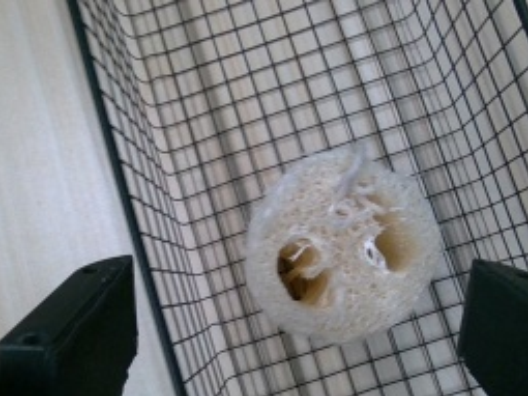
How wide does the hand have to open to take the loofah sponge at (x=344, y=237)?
5.9 centimetres
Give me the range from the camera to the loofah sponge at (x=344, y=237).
14.2 centimetres
